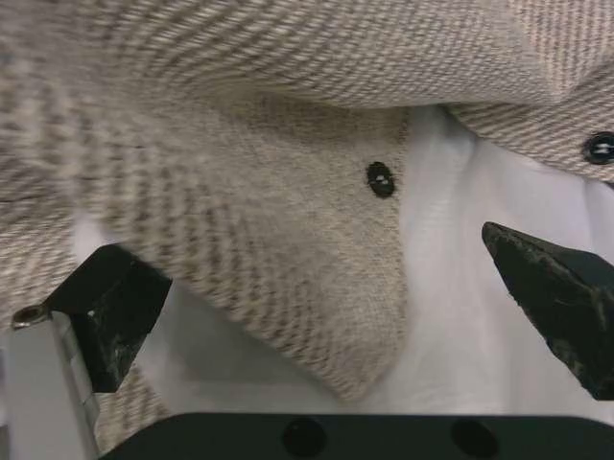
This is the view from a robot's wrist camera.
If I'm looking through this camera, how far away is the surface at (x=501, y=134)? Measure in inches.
8.3 inches
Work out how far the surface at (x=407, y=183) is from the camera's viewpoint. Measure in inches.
7.7 inches
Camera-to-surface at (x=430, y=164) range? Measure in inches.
8.1 inches
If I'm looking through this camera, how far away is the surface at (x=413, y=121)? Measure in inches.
8.1 inches
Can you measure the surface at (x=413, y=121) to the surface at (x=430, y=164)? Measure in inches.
1.0 inches
